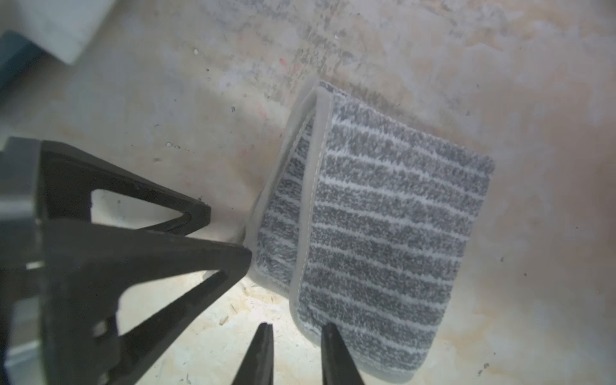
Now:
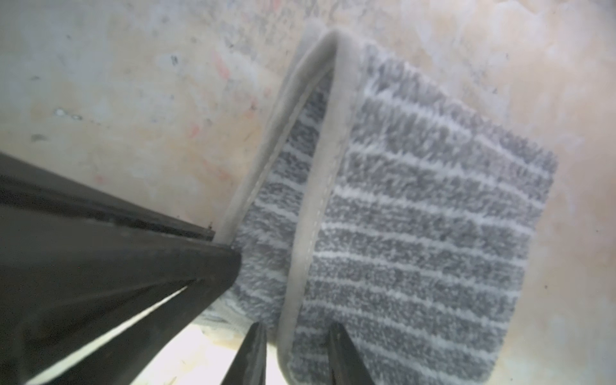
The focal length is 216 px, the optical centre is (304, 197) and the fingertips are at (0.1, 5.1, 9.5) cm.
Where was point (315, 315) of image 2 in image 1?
[315, 274]
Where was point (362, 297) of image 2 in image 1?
[349, 263]
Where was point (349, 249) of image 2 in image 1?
[336, 223]
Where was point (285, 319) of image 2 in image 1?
[295, 277]
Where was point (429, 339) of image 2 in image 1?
[400, 297]
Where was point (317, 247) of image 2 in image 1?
[313, 219]
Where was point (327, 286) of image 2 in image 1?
[324, 252]
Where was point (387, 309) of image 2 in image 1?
[368, 273]
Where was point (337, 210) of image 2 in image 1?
[323, 192]
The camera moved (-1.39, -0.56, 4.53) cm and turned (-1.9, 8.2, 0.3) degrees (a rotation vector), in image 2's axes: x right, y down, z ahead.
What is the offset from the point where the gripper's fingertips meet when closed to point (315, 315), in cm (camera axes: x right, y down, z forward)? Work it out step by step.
Match in image 1: (315, 274)
Lens distortion: small
Corrected for the turn = (315, 274) rotated by (1.9, -8.2, -0.3) degrees = (284, 266)
Shift in y = 266 - 315 = -49 px
Pixels from centre = 266 - 197 = 69 px
Depth = (focal length · move down - pixels from centre · move ahead) / shift = (216 · (-0.56) - 69 · 4.53) / (-49) = (-120.96 - 312.57) / (-49) = -433.53 / (-49) = 8.8 cm
Right of the camera ≈ 0.4 cm
Down from the camera ≈ 4.5 cm
Offset = (right, down, depth) - fingertips = (0.4, 4.5, 8.8) - (0.1, 5.1, 9.5) = (0.3, -0.6, -0.7) cm
If I closed now, would that point be between the fingertips? yes
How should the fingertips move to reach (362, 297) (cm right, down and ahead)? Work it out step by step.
Match in image 1: (349, 263)
Lens distortion: small
Corrected for the turn = (349, 263) rotated by (1.9, -8.2, -0.3) degrees = (318, 254)
Shift in x = 318 - 362 = -44 px
Pixels from centre = 318 - 304 = 14 px
Depth = (focal length · move right - pixels from centre · move ahead) / shift = (216 · (-1.39) - 14 · 4.53) / (-44) = (-300.24 - 63.42) / (-44) = -363.66 / (-44) = 8.3 cm
Right of the camera ≈ 2.2 cm
Down from the camera ≈ 3.6 cm
Offset = (right, down, depth) - fingertips = (2.2, 3.6, 8.3) - (0.1, 5.1, 9.5) = (2.1, -1.5, -1.2) cm
If I closed now, would that point be between the fingertips? no
